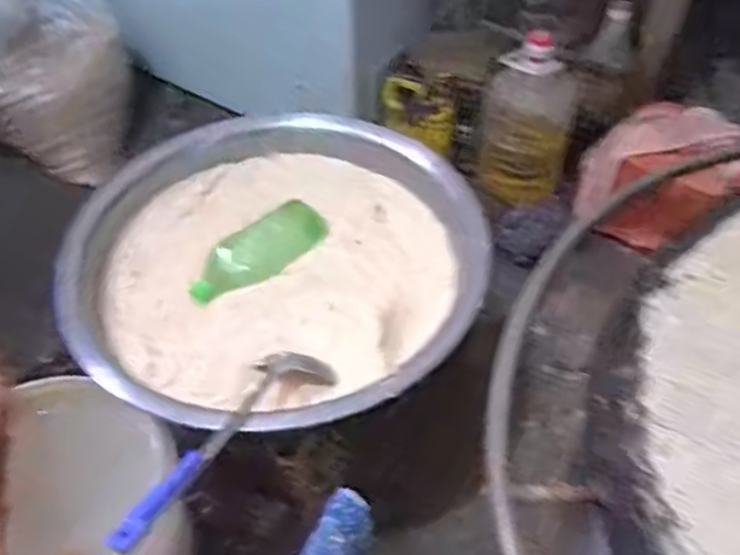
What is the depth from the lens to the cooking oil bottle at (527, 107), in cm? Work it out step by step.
Opposite edges: (548, 31), (505, 206)
True size parallel to the image plane ≈ 34.2 cm
Size in pixels = √((548 - 505)² + (206 - 31)²) = 180 px
Focal length ≈ 700 px
Depth = focal length · true size / size in pixels = 700 · 34.2 / 180 = 133.0 cm
